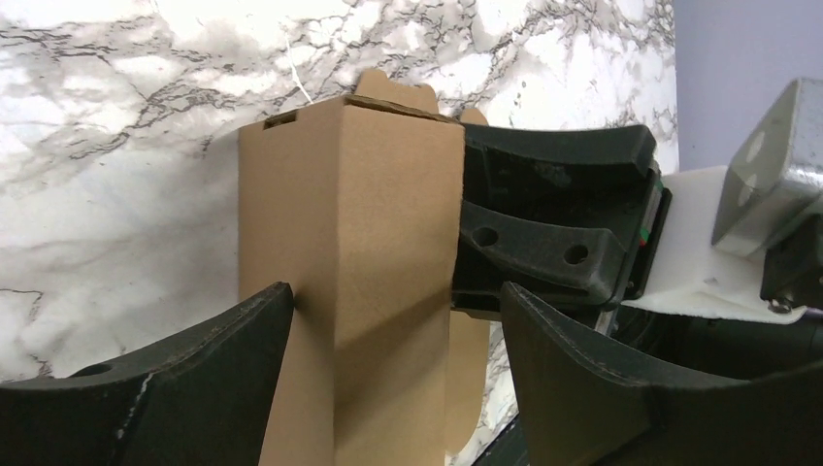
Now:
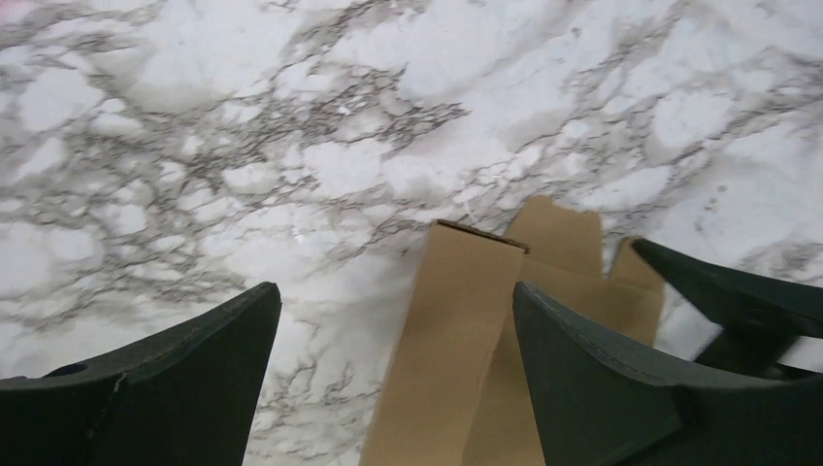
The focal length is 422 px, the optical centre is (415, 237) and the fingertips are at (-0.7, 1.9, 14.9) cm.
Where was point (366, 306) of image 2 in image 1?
[147, 242]
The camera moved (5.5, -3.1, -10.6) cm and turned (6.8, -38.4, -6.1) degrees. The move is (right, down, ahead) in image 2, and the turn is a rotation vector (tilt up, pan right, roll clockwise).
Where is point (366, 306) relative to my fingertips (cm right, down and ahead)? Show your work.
Same point in image 1: (147, 242)
Lens distortion: small
Corrected for the turn = (147, 242) rotated by (-6.8, 38.4, 6.1) degrees = (457, 279)
Disparity in x = 457 - 366 = 91 px
Pixels from centre = 457 - 415 = 42 px
Depth = (focal length * move right - pixels from centre * move ahead) / disparity = (422 * 5.5 - 42 * (-10.6)) / 91 = (2321 - (-445.2)) / 91 = 2766.2 / 91 = 30.4 cm
Right of the camera = (x - centre x) * depth / focal length = (366 - 415) * 30.4 / 422 = -3.5 cm
Down from the camera = (y - centre y) * depth / focal length = (306 - 237) * 30.4 / 422 = 5.0 cm
Offset = (right, down, depth) - fingertips = (-3.5, 5.0, 30.4) - (-0.7, 1.9, 14.9) = (-2.8, 3.1, 15.5) cm
If I closed now, would that point be between the fingertips? no
